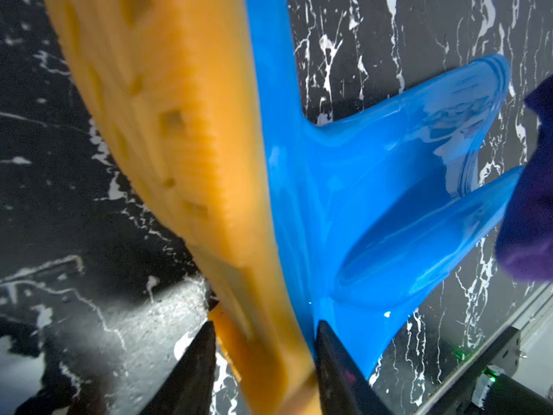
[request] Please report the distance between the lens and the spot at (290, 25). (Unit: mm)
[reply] I'd estimate 124 millimetres.
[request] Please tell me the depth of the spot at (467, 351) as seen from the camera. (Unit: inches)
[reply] I'd say 11.5 inches.
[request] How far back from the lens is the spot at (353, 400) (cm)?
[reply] That's 6.1 centimetres.
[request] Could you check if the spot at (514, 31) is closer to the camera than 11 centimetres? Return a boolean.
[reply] false
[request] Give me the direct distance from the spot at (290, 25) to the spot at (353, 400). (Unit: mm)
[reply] My estimate is 152 millimetres.
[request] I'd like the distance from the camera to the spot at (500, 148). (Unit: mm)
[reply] It's about 255 millimetres away.
